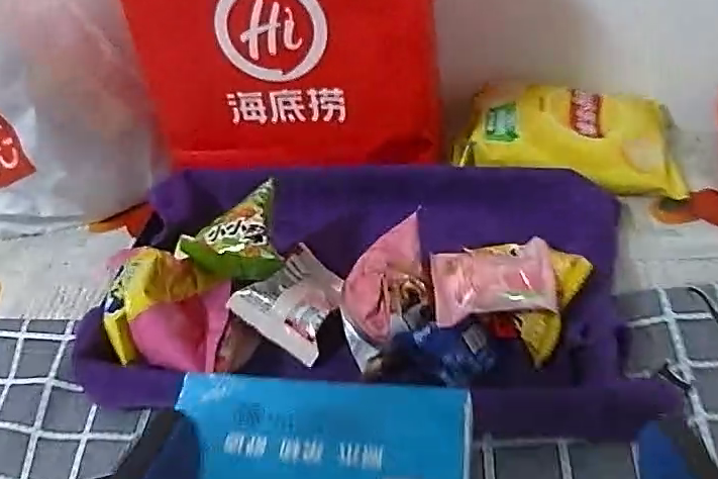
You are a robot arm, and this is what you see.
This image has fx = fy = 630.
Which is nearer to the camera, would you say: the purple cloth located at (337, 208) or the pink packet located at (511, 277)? pink packet
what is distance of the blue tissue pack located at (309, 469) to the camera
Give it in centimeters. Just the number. 27.1
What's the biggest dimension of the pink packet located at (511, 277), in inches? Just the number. 2.7
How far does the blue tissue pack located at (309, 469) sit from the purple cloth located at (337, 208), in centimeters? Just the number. 25.6
